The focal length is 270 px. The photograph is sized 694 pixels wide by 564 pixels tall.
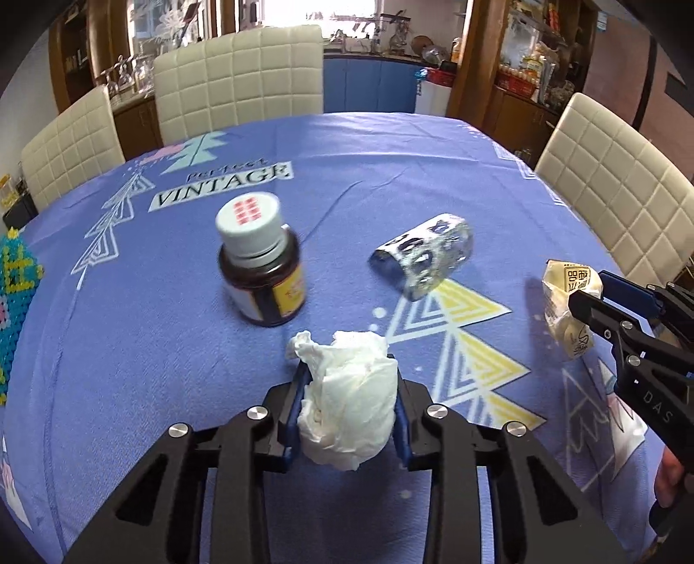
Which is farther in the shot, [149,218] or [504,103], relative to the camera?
[504,103]

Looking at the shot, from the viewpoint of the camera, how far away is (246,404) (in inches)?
4.93

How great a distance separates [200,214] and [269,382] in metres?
0.174

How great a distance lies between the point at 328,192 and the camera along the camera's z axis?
23.4cm

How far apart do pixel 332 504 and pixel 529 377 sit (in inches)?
5.45

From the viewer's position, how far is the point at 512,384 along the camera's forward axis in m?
0.134

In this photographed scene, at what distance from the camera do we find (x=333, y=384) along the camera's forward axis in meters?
0.082

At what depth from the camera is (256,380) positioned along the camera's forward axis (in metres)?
0.133

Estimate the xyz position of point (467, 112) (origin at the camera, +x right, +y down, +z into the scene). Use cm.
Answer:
(82.5, -125.3, 137.1)

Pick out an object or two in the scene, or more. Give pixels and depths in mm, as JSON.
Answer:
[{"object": "crumpled white tissue", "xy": [347, 403], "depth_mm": 78}, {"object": "brown medicine bottle", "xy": [260, 269], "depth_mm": 118}]

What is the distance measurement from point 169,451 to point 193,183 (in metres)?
0.289

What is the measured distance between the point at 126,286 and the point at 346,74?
2950 mm

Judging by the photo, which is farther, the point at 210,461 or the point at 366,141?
the point at 366,141

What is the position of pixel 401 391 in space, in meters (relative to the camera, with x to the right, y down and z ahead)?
(0.020, 0.035, 0.093)

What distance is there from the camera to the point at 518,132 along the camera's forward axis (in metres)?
1.253

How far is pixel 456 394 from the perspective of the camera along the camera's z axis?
5.21 inches

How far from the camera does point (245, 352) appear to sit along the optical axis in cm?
14.3

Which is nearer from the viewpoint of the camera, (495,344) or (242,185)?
(495,344)
